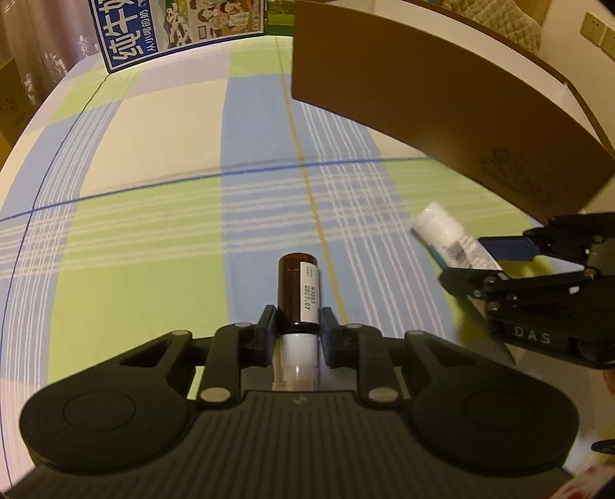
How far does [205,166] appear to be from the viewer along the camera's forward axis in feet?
0.762

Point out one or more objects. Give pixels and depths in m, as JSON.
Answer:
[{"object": "small amber vial", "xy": [298, 288], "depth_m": 0.149}]

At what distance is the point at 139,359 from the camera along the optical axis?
0.244ft

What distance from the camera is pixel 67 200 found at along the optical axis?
0.681 ft

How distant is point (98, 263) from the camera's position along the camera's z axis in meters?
0.180

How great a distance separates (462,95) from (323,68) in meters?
0.133

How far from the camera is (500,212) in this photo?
0.747 ft

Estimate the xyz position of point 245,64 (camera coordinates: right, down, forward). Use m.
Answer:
(-0.076, -0.246, 0.334)

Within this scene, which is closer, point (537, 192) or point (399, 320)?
point (399, 320)

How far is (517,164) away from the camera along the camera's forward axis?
0.658 ft

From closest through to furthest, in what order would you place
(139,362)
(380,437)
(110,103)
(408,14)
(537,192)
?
(380,437) < (139,362) < (537,192) < (110,103) < (408,14)

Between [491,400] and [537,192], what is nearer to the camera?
[491,400]

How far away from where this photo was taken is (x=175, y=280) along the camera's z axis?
7.06 inches

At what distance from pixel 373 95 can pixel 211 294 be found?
0.222m

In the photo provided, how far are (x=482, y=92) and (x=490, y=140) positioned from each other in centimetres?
4.8

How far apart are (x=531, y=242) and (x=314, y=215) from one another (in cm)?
16.4

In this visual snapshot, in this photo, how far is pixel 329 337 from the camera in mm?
110

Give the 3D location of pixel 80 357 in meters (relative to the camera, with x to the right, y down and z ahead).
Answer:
(-0.150, 0.078, 0.141)
